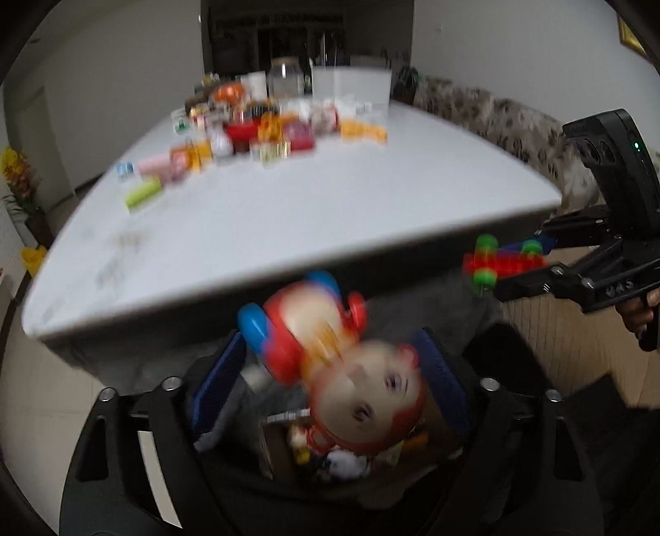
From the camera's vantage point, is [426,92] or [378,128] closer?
[378,128]

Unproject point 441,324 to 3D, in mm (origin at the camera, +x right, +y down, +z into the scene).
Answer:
(168, 87, 357)

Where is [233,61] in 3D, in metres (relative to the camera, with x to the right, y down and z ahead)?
(-1.804, -3.793, 3.242)

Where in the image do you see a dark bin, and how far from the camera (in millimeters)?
(330, 458), 476 millimeters

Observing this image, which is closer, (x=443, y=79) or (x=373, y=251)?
(x=373, y=251)

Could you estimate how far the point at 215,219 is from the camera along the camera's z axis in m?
0.200

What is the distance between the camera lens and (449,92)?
1325mm

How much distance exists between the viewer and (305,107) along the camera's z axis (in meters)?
0.363

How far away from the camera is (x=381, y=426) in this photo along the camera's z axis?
69mm

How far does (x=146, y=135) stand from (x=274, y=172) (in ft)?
2.113

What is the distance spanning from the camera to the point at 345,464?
46.5cm

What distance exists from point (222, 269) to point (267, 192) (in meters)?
0.101

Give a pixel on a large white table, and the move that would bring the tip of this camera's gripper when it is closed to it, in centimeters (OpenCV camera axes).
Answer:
(288,215), offset (-3.5, -7.8, 7.2)

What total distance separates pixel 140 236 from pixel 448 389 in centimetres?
25.8

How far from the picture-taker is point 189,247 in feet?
0.576

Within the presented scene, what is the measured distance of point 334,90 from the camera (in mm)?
507

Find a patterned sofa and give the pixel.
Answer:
(515, 128)

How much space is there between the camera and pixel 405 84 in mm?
1715

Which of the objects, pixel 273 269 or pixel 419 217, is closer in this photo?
pixel 273 269

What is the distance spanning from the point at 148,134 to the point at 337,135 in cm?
63.5
